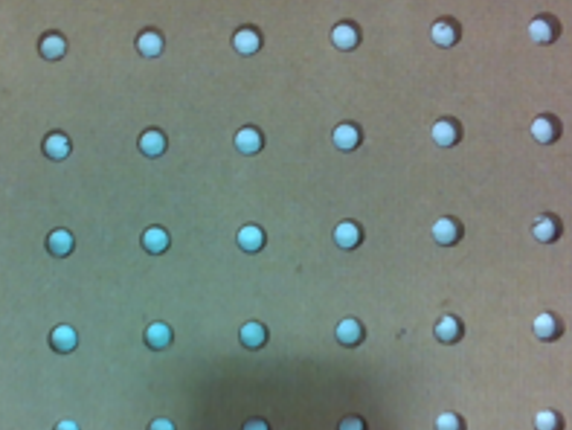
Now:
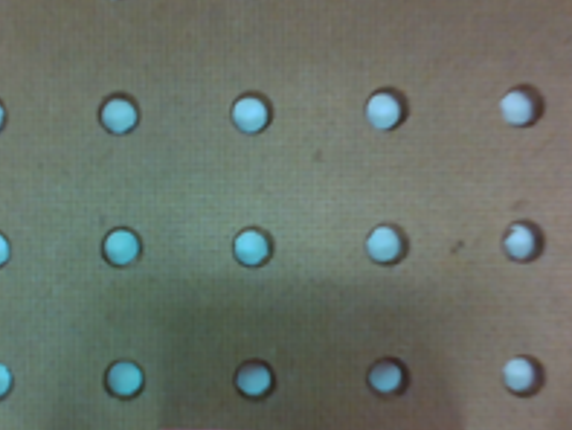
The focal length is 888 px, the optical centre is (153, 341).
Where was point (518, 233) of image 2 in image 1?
[445, 322]
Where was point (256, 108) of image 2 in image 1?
[255, 234]
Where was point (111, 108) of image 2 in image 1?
[150, 236]
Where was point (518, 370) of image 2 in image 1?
[446, 422]
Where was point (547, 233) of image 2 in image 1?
[466, 323]
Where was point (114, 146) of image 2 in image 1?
[152, 263]
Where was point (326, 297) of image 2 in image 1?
[307, 370]
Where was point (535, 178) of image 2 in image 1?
[457, 283]
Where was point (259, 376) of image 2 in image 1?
[259, 427]
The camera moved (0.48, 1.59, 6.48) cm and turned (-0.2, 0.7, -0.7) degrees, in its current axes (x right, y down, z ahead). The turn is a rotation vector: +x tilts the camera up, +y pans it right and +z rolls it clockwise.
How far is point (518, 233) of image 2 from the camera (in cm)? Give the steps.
In image 1: (445, 322)
Lens distortion: small
Without the rotation = (445, 322) rotated by (0.2, -0.7, 0.7) degrees = (433, 322)
Parallax in y = 322 - 233 = 89 px
Pixels from centre = 322 - 341 = -19 px
Depth = (focal length * move down - pixels from centre * move ahead) / parallax = (888 * 1.59 - (-19) * 6.48) / 89 = (1411.92 - (-123.12)) / 89 = 1535.04 / 89 = 17.2 cm
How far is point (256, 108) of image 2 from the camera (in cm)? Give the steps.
In image 1: (255, 234)
Lens distortion: small
Without the rotation = (255, 234) rotated by (0.2, -0.7, 0.7) degrees = (245, 232)
Parallax in y = 232 - 108 = 124 px
Pixels from centre = 232 - 341 = -109 px
Depth = (focal length * move down - pixels from centre * move ahead) / parallax = (888 * 1.59 - (-109) * 6.48) / 124 = (1411.92 - (-706.32)) / 124 = 2118.24 / 124 = 17.1 cm
